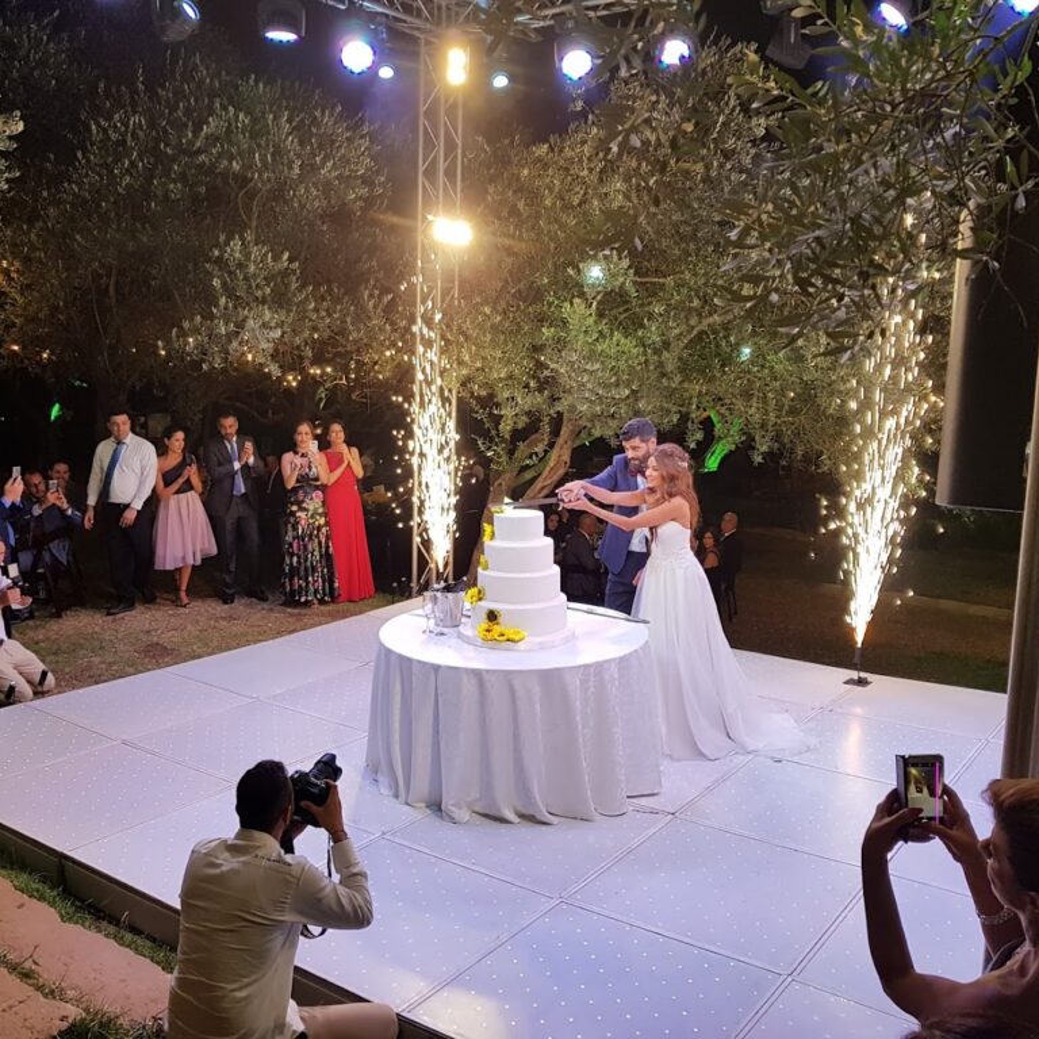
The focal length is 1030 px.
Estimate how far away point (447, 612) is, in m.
5.461
